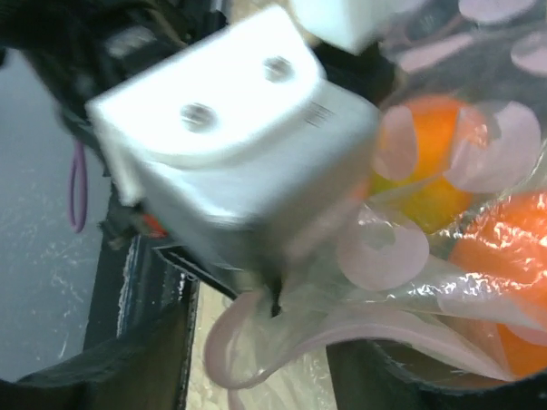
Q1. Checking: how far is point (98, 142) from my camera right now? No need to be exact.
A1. Close to 14 centimetres.

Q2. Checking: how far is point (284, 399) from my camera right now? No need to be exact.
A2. Close to 24 centimetres.

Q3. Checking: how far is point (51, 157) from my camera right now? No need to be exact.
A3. Close to 46 centimetres.

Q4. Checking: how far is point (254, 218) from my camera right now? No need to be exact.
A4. Close to 6 centimetres.

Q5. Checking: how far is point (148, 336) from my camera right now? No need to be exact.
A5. Close to 10 centimetres.

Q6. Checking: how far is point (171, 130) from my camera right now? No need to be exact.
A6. Close to 7 centimetres.

